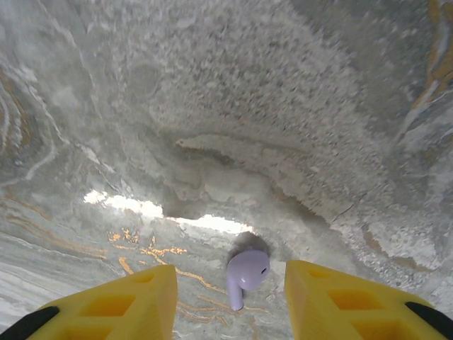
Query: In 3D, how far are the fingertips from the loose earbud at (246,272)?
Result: 1.9cm
